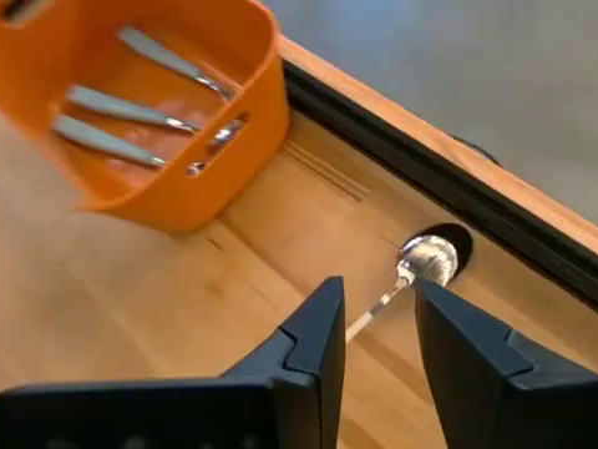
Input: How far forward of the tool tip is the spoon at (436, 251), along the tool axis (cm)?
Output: about 11.8 cm
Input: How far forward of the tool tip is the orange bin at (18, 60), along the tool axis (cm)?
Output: about 20.2 cm
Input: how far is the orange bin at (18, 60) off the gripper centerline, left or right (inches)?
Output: left: 9.5 in
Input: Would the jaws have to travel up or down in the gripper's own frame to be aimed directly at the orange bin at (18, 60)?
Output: up
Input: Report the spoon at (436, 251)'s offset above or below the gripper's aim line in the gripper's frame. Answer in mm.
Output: down: 41 mm
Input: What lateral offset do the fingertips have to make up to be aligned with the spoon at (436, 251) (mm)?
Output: right: 39 mm
